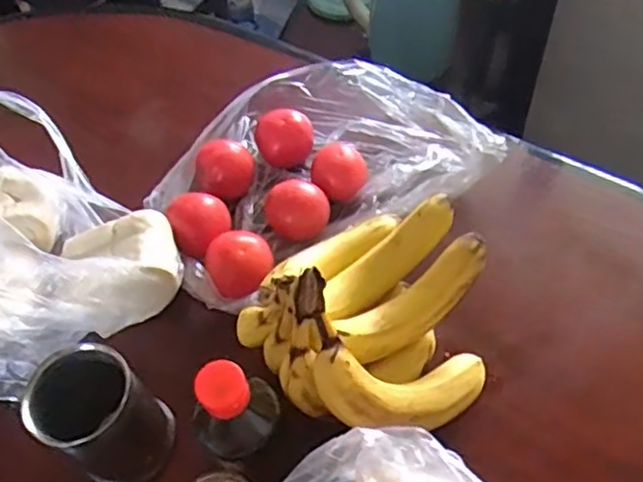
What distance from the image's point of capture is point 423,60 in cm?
112.4

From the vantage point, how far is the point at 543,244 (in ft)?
2.025

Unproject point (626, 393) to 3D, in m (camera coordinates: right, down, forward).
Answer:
(0.248, 0.124, 0.516)

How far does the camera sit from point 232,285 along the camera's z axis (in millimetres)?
562

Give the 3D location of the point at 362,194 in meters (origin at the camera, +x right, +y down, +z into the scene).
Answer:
(0.040, -0.045, 0.626)

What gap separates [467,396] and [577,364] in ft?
0.359

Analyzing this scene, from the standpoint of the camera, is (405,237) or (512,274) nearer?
(405,237)

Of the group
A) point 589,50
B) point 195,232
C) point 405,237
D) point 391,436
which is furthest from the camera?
point 589,50

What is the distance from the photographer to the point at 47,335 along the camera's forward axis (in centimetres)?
55.0

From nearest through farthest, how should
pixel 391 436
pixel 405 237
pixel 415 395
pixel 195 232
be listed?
pixel 391 436
pixel 415 395
pixel 405 237
pixel 195 232

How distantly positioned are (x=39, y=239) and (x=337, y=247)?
0.876 feet

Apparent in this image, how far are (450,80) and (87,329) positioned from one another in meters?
0.850

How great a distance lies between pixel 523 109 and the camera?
112.4cm

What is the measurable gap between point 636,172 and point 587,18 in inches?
12.42

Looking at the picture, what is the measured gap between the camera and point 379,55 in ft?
3.831

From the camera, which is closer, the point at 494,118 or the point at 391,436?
the point at 391,436

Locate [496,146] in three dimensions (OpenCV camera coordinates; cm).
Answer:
(16.6, -9.0, 60.7)

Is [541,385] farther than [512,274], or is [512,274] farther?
[512,274]

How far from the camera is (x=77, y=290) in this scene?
517mm

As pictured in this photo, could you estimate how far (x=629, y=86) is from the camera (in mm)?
1161

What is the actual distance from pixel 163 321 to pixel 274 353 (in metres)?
0.153

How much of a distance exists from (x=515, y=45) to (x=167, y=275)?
81.6cm

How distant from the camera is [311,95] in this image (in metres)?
0.703
